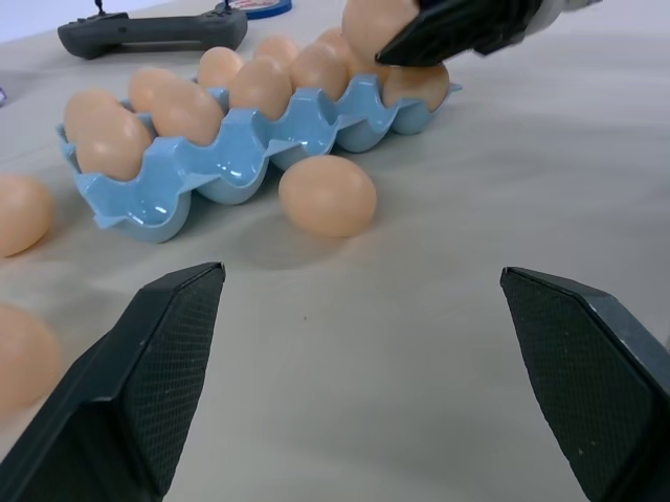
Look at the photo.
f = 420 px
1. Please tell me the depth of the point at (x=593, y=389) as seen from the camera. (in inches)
2.7 inches.
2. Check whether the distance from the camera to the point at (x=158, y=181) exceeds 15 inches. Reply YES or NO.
NO.
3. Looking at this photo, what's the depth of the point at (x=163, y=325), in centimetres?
The point at (x=163, y=325) sits about 6.8 centimetres away.
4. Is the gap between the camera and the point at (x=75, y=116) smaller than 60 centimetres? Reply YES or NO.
YES.
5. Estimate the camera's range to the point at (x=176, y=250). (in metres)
The camera is 0.218 metres from the point at (x=176, y=250).
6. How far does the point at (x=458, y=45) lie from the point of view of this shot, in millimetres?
248 millimetres or so.
